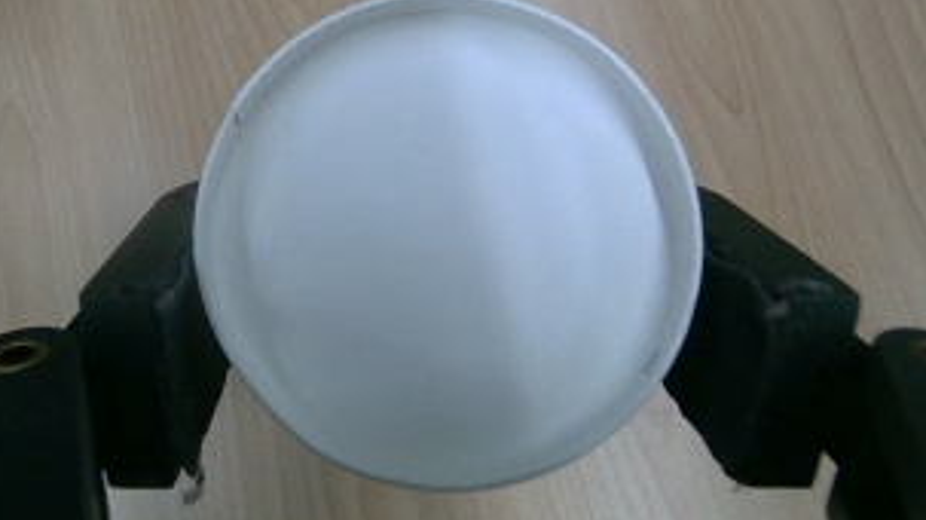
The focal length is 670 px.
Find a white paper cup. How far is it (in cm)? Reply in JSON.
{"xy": [447, 224], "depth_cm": 7.9}
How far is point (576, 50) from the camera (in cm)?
8.0
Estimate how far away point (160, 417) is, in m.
0.072
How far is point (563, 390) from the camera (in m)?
0.075
